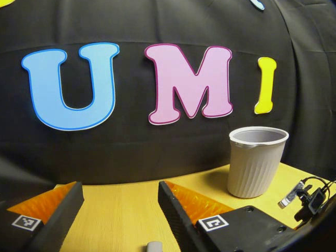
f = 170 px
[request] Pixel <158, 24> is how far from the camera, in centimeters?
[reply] Roughly 51.0 cm
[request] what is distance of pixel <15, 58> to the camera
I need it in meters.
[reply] Roughly 0.350 m
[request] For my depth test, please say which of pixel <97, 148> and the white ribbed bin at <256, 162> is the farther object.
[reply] Pixel <97, 148>
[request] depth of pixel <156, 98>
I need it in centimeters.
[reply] Roughly 59.4 cm
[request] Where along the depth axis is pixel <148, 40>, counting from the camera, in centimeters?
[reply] Roughly 51.7 cm
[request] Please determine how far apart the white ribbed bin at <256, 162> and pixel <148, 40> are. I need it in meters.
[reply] Roughly 0.608 m
